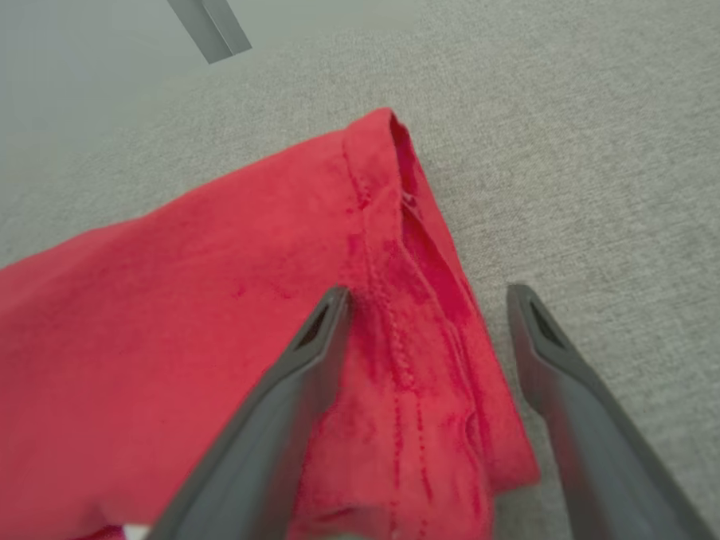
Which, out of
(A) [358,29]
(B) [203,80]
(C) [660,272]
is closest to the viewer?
(C) [660,272]

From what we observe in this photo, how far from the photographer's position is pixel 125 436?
109mm

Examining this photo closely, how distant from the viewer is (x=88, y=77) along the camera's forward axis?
0.651 meters

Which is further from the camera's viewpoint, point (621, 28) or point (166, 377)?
point (621, 28)

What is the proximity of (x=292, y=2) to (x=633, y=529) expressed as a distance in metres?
0.684

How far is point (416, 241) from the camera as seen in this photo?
0.107 m

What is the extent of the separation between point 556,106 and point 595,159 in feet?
0.118

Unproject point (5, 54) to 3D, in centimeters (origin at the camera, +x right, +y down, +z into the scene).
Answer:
(-52.0, -31.8, 61.6)

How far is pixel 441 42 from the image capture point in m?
0.209

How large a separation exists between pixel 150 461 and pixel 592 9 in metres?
0.263

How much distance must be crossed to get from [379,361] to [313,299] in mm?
27

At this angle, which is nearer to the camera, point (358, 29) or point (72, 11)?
point (358, 29)

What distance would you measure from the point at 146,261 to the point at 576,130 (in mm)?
154

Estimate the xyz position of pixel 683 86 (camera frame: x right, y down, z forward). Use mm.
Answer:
(123, -71, 132)

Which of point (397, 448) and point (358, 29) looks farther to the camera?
point (358, 29)

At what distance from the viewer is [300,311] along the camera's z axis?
113mm

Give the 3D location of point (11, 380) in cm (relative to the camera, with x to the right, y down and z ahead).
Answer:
(-10.3, 3.3, 12.7)

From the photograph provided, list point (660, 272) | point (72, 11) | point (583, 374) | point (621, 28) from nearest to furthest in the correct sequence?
point (583, 374) < point (660, 272) < point (621, 28) < point (72, 11)

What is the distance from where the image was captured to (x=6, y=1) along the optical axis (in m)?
0.564

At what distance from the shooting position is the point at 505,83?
16.6 cm

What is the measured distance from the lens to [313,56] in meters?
0.256

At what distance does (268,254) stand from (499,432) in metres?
0.079

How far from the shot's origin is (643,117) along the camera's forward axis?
12.9 centimetres
